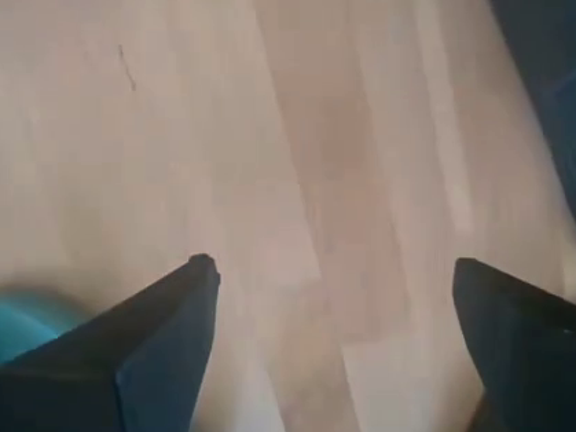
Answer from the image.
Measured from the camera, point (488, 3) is 0.227 m away.
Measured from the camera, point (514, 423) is 0.083 m away.
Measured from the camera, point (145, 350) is 0.067 m away.
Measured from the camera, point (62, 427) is 0.048 m away.
